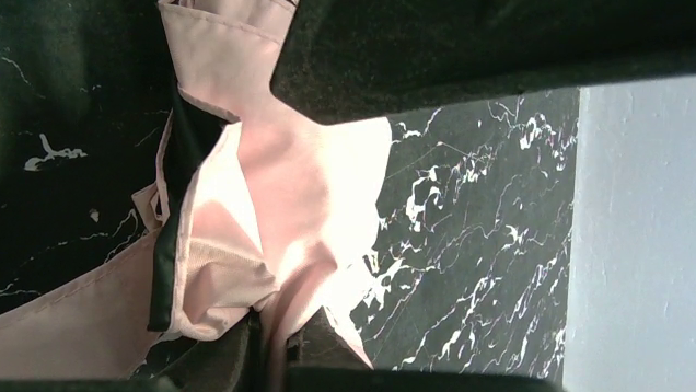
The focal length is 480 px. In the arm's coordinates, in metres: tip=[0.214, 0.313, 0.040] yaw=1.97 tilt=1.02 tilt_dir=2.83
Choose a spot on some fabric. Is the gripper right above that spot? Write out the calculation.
Fabric: pixel (258, 204)
Where the gripper would land: (216, 279)
Gap right in the image ≈ -0.027 m (measured parallel to the ground, though from here the point appears right of the landing spot)
Gap up in the image ≈ 0.033 m
Image right, in the arm's axes = (cos(yaw), sin(yaw)) = (cos(1.97), sin(1.97)) = (-0.389, 0.921)
Image up, in the arm's axes = (-sin(yaw), cos(yaw)) = (-0.921, -0.389)
Move = gap right × image right + gap up × image up = -0.027 × (-0.389, 0.921) + 0.033 × (-0.921, -0.389) = (-0.020, -0.038) m
Target = tip + move = (0.214, 0.313) + (-0.020, -0.038) = (0.194, 0.275) m
Distance to move = √((-0.020)² + (-0.038)²) = 0.043 m
Lined up (within 0.02 m)? 0.043 ≥ 0.02, so no
